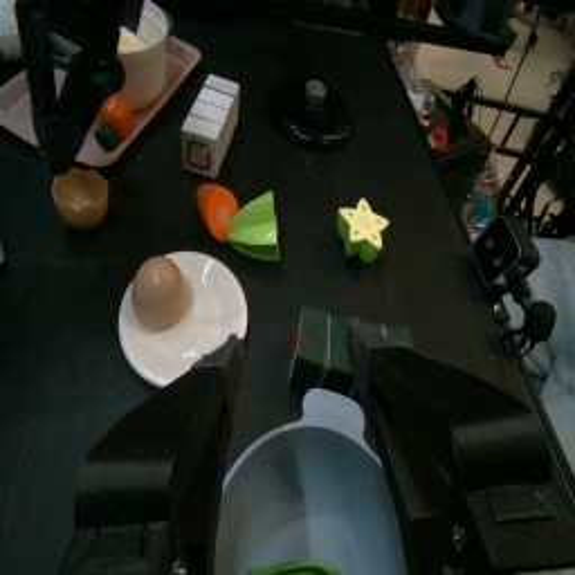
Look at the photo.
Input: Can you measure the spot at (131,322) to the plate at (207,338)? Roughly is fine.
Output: I get 6 centimeters.
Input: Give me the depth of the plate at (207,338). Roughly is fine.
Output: Estimated at 31 centimeters.
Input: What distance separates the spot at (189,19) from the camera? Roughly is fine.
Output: Maybe 58 centimeters.
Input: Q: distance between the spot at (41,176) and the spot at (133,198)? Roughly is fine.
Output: I'd say 10 centimeters.
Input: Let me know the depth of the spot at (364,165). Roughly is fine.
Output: 47 centimeters.
